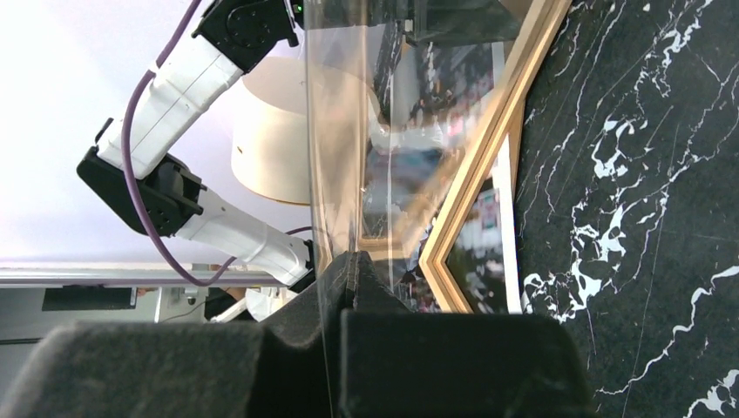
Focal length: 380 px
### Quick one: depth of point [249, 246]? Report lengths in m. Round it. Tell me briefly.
The estimated depth of point [249, 246] from the camera is 0.53 meters.

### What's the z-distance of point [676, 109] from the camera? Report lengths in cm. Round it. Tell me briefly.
The range from the camera to point [676, 109] is 22 centimeters.

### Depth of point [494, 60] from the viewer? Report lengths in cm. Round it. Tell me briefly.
Along the camera's viewing axis, point [494, 60] is 37 centimeters out.

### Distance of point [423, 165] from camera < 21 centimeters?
no

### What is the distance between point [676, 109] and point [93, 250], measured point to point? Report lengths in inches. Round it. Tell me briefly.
The actual distance between point [676, 109] and point [93, 250] is close to 42 inches.

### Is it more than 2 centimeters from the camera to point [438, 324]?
yes

